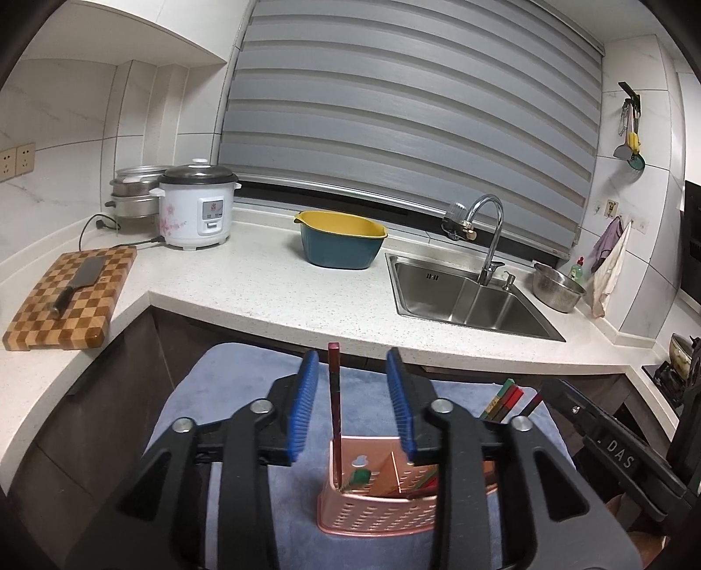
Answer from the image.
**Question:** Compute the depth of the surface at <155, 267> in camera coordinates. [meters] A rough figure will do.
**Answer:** approx. 0.55 m

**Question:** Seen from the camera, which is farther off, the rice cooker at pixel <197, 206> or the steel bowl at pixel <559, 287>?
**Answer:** the steel bowl

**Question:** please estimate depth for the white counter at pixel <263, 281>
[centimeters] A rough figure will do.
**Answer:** approx. 61 cm

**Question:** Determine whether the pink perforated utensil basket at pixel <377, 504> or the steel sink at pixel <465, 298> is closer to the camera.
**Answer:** the pink perforated utensil basket

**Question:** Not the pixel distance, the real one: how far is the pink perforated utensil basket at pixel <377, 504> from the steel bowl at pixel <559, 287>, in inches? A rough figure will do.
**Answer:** approx. 40 in

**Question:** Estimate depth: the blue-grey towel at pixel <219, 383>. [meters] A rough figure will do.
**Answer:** approx. 0.39 m

